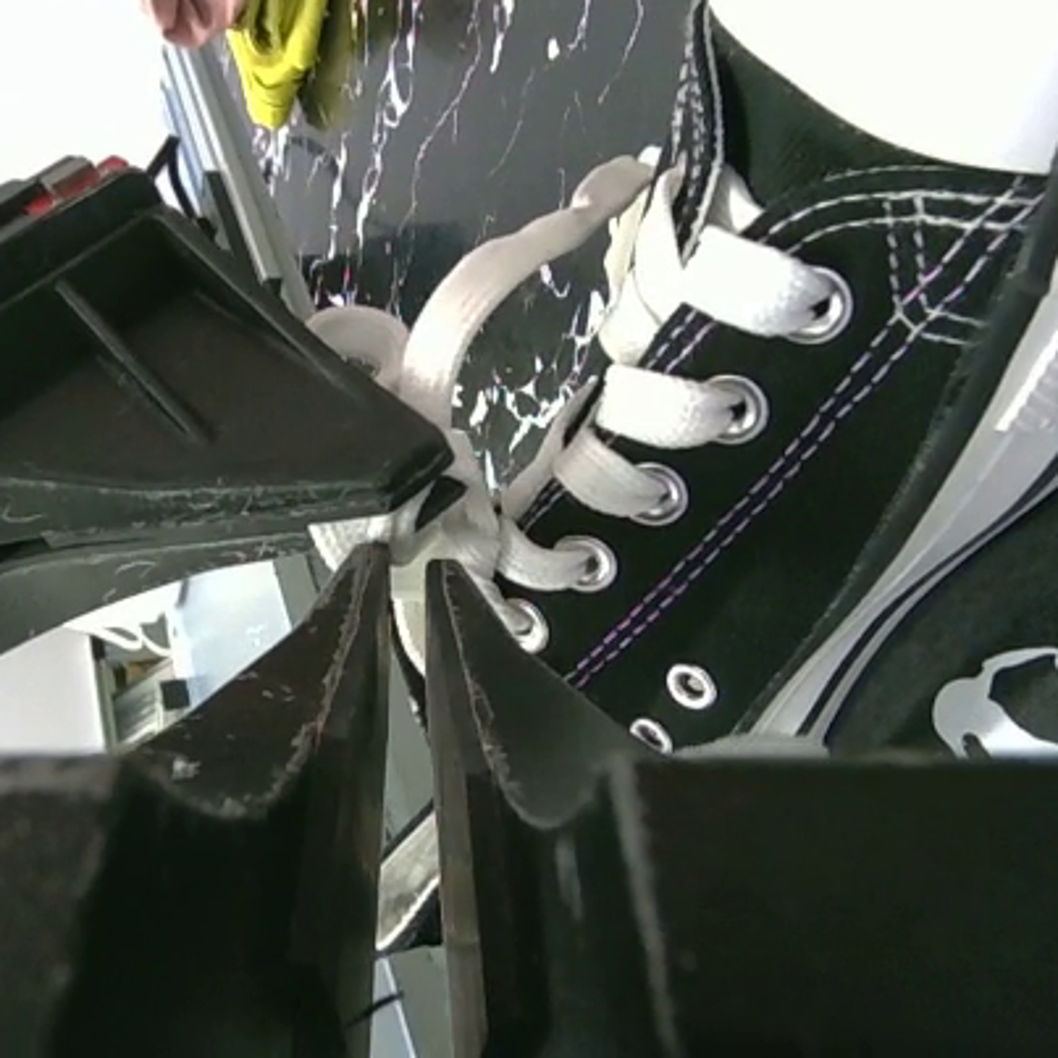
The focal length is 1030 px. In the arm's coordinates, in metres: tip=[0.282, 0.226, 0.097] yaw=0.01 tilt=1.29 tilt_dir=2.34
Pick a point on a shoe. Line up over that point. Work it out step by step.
Shoe: at (928, 237)
Spot straight below the gripper: (397, 572)
Error right in the picture ~ 0.050 m
Error up in the picture ~ 0.044 m
Picture right, in the arm's axes = (cos(yaw), sin(yaw)) = (cos(0.01), sin(0.01)) = (1.000, 0.010)
Picture up, in the arm's axes = (-sin(yaw), cos(yaw)) = (-0.010, 1.000)
Move = error right * picture right + error up * picture up = 0.050 * (1.000, 0.010) + 0.044 * (-0.010, 1.000) = (0.050, 0.044) m
Target = tip + move = (0.282, 0.226) + (0.050, 0.044) = (0.332, 0.270) m
Distance to move = sqrt(0.050**2 + 0.044**2) = 0.067 m
Lined up before moving (within 0.02 m)? 0.067 >= 0.02, so no
